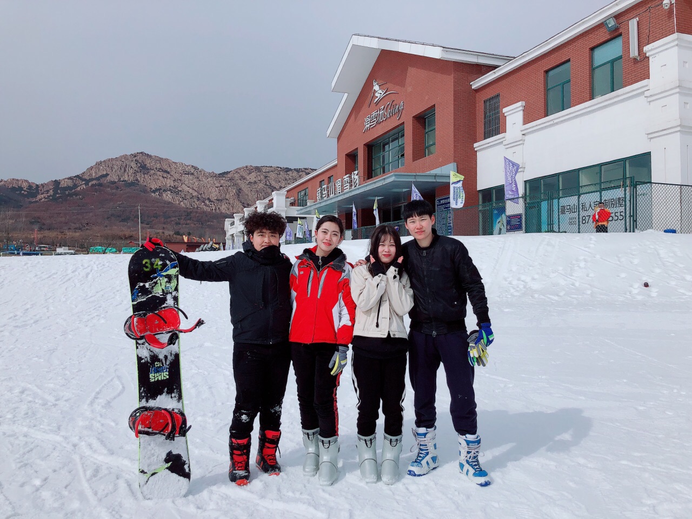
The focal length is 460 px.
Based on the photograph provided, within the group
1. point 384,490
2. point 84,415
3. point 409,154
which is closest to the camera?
point 384,490

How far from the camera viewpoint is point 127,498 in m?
2.90

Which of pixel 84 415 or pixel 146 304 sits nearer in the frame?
pixel 146 304

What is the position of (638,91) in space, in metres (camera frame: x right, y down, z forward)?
(9.04, -5.20, 14.21)

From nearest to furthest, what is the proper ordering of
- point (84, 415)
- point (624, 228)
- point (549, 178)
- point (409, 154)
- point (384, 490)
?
point (384, 490)
point (84, 415)
point (624, 228)
point (549, 178)
point (409, 154)

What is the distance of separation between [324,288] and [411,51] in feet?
70.2

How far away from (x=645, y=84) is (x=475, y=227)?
743 cm

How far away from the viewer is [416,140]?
22.6 meters

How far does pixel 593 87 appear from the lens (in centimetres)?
1588

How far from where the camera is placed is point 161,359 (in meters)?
3.05

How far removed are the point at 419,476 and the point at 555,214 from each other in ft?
50.5

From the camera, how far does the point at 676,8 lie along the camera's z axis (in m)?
13.3

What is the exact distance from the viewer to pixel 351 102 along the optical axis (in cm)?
2895

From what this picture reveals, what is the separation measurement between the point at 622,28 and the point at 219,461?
17285 millimetres

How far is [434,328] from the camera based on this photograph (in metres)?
3.13

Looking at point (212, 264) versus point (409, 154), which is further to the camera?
point (409, 154)

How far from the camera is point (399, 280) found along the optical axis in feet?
10.3

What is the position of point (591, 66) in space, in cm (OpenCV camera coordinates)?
(846, -667, 1588)

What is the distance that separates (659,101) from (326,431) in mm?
15355

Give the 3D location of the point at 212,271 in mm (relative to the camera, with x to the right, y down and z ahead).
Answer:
(-922, 80, 3170)

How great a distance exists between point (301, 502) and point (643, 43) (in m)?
16.8

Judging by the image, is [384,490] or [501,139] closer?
[384,490]

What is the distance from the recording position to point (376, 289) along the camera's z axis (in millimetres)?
2984
